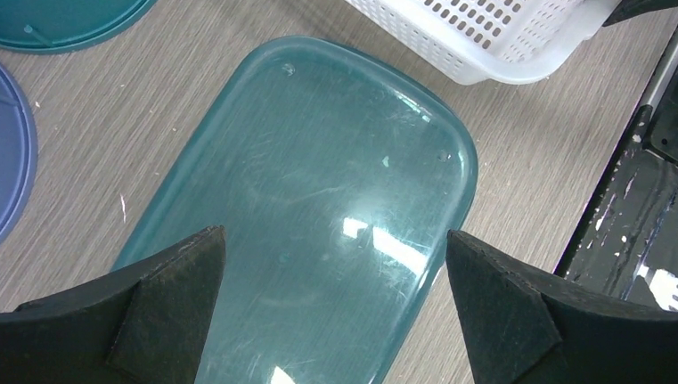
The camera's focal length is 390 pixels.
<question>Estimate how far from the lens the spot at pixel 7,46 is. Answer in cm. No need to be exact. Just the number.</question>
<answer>34</answer>
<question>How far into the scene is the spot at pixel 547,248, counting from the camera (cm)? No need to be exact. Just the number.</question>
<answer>36</answer>
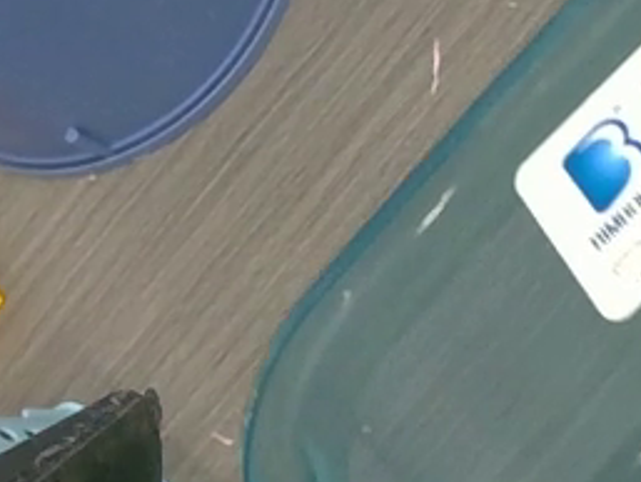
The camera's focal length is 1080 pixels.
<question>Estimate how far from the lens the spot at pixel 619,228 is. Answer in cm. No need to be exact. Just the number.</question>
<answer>20</answer>
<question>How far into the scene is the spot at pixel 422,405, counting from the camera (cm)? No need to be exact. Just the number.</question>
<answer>22</answer>
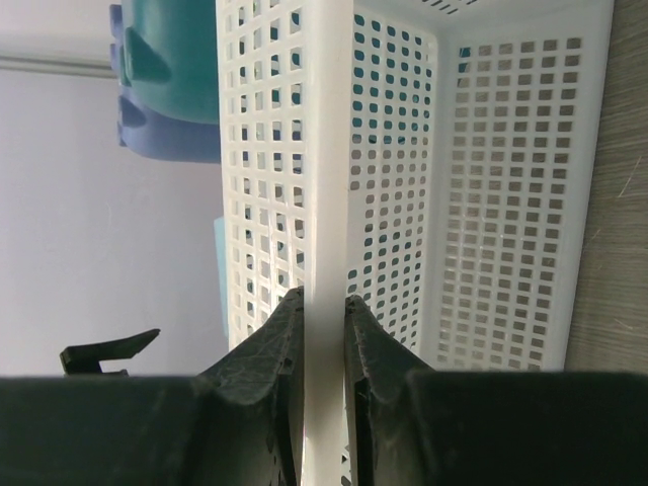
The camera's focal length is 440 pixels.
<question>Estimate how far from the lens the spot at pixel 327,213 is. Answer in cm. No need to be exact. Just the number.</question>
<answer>12</answer>
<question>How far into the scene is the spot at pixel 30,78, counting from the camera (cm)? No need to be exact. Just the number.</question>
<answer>91</answer>
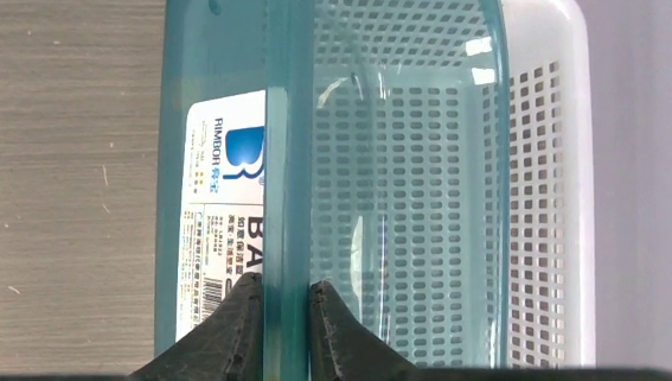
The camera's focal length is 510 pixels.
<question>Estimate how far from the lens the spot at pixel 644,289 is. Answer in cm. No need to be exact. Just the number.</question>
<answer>40</answer>
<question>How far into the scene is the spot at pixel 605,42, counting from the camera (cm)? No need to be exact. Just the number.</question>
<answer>45</answer>
